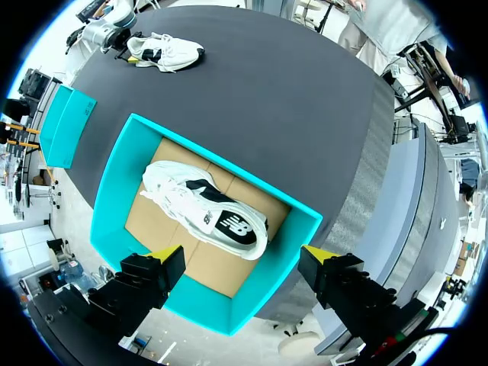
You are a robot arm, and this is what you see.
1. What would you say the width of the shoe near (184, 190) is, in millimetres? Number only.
90
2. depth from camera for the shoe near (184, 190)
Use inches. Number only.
10.3
